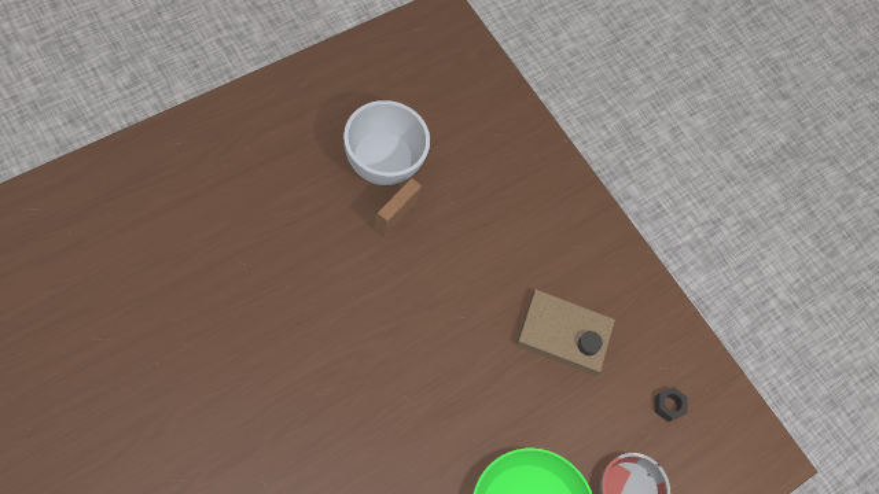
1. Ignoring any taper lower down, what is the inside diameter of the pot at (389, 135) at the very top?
9 cm.
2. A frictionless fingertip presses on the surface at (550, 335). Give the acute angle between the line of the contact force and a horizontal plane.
90 degrees.
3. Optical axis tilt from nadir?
25 degrees.
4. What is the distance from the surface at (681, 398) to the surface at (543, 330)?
17 cm.
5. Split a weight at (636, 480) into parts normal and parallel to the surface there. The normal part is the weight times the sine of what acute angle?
90 degrees.
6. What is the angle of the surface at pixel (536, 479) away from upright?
90 degrees.
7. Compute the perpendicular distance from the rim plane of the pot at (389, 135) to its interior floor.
5 cm.
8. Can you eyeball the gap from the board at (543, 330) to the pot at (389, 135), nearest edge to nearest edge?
20 cm.
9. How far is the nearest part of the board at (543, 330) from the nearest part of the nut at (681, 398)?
7 cm.
